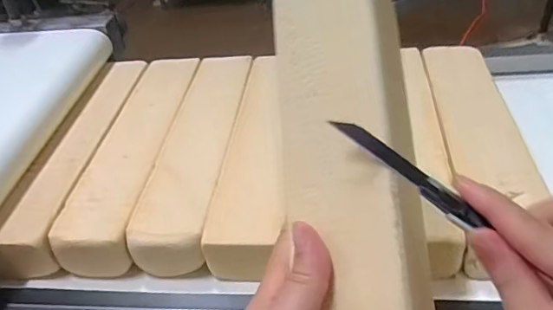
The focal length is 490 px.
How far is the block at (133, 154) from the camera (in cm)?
60.9
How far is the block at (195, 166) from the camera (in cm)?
59.7
